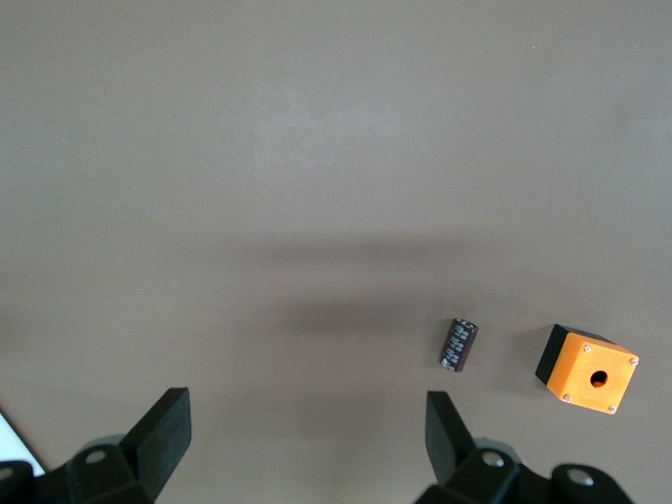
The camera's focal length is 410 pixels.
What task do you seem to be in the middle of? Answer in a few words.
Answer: Reaching toward small parts, perhaps to pick one up
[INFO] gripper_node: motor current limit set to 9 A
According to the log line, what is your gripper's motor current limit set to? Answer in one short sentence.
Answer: The motor current limit is set to 9 A.
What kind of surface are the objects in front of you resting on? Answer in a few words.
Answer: A plain, smooth grey surface
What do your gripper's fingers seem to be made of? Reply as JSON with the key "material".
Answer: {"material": "black plastic"}
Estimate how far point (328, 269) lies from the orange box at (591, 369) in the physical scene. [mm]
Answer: 332 mm.
